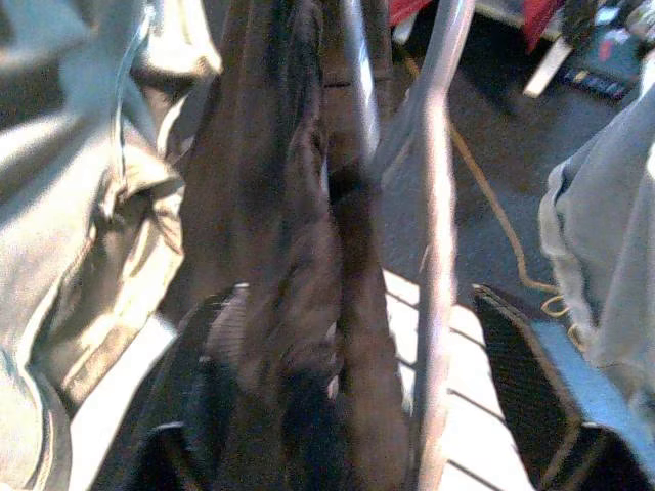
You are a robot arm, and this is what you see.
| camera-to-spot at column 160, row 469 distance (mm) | 65 |
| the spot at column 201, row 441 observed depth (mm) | 71 |
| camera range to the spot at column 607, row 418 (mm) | 65 |
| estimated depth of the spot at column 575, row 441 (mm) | 66 |
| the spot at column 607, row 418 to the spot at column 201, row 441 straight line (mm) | 66 |
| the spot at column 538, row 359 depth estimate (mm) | 77 |
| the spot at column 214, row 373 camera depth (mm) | 81 |
